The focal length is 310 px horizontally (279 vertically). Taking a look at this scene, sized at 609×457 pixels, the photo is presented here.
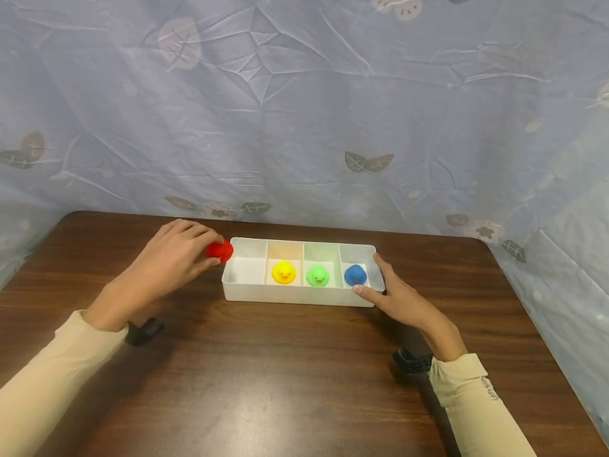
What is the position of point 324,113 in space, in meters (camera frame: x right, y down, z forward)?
(0.032, -0.202, 0.486)

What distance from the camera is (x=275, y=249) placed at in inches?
24.03

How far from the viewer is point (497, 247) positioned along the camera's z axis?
2.396 ft

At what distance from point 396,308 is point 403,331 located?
10.5cm

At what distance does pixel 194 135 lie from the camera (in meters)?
0.515

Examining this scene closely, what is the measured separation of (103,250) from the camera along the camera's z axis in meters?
0.631

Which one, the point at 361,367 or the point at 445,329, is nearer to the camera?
the point at 445,329

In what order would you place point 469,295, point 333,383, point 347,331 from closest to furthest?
point 333,383 → point 347,331 → point 469,295

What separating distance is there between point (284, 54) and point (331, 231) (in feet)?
1.467

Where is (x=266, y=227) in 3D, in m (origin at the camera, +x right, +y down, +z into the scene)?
(-0.095, -0.002, 0.751)

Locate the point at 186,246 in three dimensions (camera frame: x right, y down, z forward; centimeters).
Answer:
(-15.9, 2.7, 40.8)

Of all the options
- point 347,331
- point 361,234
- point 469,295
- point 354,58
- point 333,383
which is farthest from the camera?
point 361,234

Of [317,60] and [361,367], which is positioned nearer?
[317,60]

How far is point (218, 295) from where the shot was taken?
57.3cm

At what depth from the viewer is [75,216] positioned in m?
0.699

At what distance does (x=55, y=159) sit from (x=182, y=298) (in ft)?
1.220

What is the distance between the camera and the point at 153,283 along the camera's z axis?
36.6 centimetres

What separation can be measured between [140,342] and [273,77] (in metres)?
0.441

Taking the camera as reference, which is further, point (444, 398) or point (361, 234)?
point (361, 234)

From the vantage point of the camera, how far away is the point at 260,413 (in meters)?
0.442

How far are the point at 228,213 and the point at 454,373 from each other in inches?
20.97

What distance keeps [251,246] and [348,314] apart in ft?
0.773

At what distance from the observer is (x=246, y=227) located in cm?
73.5
